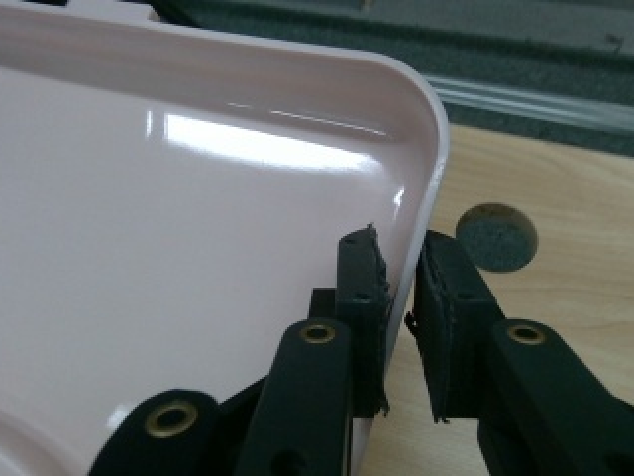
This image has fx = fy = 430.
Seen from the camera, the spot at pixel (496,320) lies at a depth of 0.071 m.
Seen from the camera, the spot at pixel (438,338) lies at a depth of 0.076 m.
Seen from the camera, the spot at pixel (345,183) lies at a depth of 0.152 m.
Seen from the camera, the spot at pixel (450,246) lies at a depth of 0.093 m.
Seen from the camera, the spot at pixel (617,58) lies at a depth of 1.071 m.
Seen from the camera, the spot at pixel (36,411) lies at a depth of 0.146 m.
